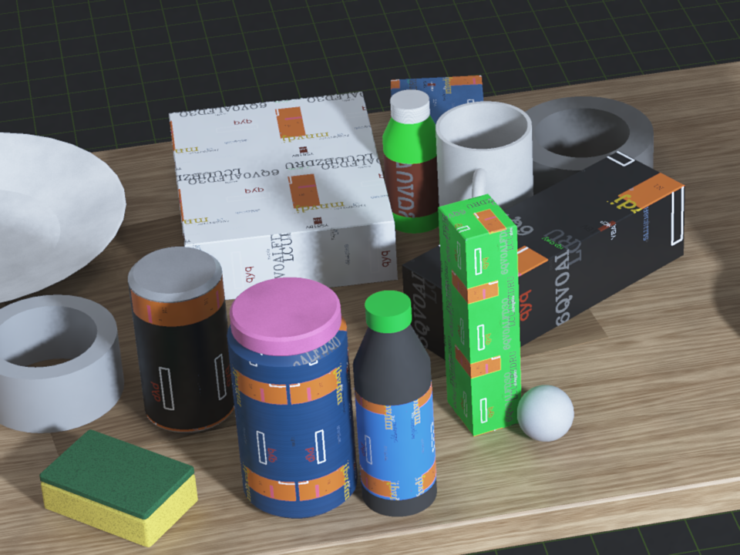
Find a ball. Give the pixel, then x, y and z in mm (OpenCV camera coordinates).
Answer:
(545, 413), at (122, 94, 1790)

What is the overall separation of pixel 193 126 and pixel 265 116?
5.9cm

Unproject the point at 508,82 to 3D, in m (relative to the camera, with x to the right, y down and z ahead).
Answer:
(0.213, -0.299, 3.974)

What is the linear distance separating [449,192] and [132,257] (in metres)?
0.26

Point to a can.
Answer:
[182,339]

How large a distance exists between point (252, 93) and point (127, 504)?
2.30 m

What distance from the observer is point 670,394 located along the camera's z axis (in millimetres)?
1853

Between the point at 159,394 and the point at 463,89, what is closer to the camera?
the point at 159,394

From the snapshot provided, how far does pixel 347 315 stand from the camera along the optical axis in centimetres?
195.4

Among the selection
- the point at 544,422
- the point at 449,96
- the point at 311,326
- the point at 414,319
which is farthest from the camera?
the point at 449,96

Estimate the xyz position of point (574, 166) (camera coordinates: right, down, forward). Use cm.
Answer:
(16.0, -8.7, 202.1)

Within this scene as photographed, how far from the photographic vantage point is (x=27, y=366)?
192.3 centimetres

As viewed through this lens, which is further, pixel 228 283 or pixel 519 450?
pixel 228 283

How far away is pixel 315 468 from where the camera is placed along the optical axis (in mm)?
1731

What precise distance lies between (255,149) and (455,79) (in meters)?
0.21

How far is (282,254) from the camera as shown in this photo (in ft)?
6.44

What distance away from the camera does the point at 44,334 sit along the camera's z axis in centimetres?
191.5

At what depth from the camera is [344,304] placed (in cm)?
196.7

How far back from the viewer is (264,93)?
3.99 metres
